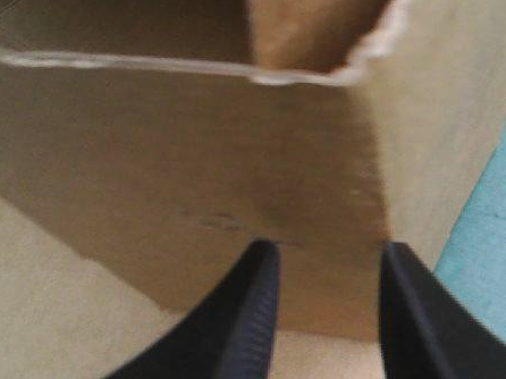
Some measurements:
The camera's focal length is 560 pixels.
In the end effector's own frame, reaching the box at (317, 107) takes a move of 0.002 m to the left, 0.046 m up and 0.018 m back.
